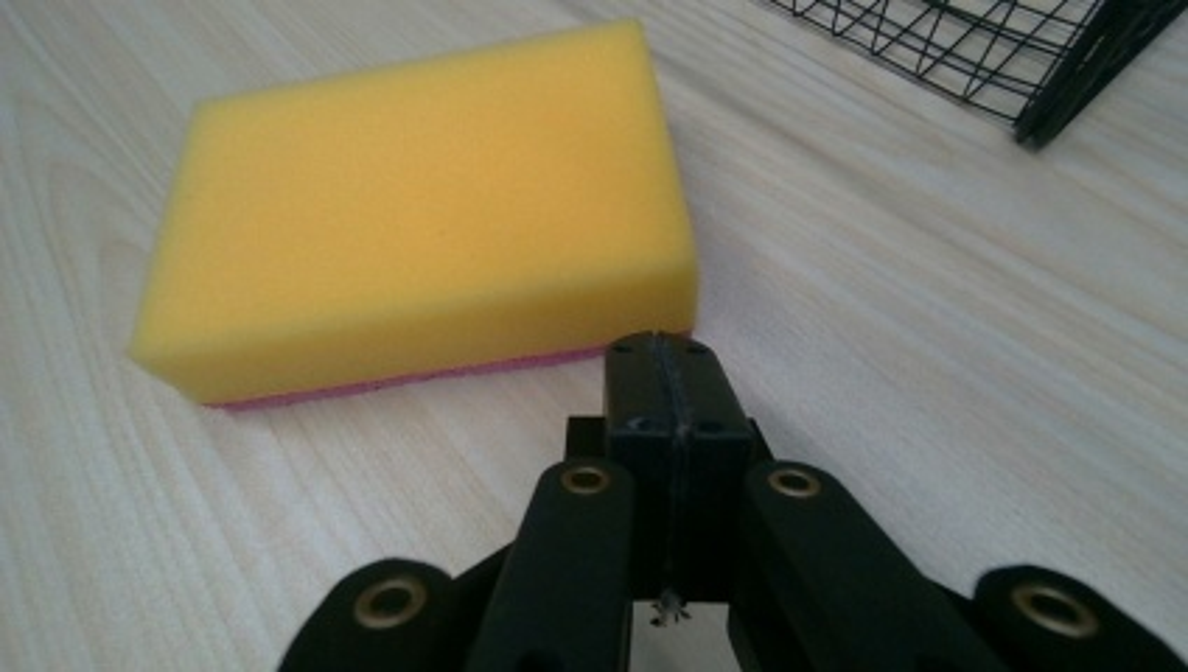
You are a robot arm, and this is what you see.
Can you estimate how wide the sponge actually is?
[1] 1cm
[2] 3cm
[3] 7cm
3
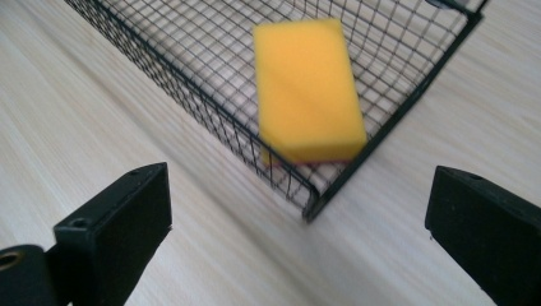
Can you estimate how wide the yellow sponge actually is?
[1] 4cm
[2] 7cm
2
